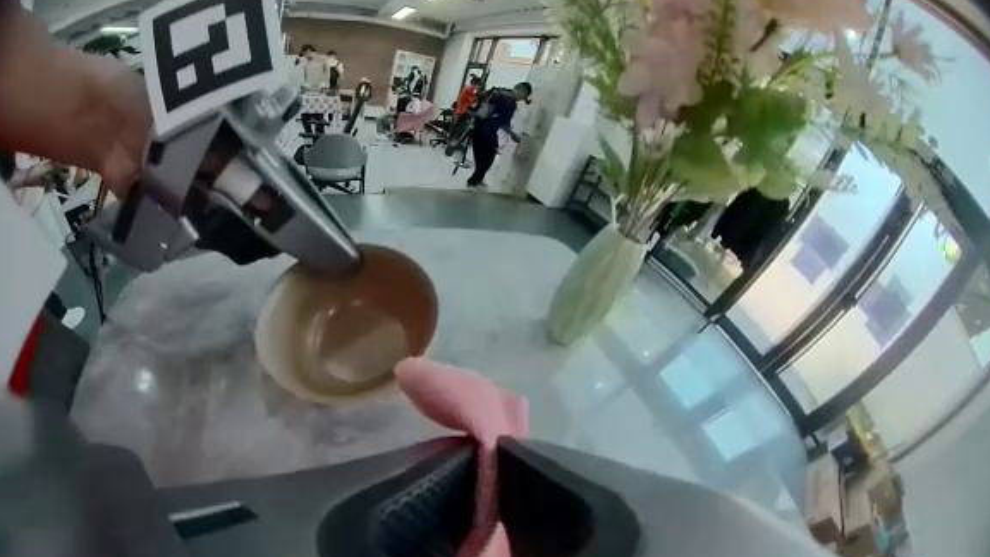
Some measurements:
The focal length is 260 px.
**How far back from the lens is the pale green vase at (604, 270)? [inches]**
7.4

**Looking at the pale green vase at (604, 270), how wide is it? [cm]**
4.7

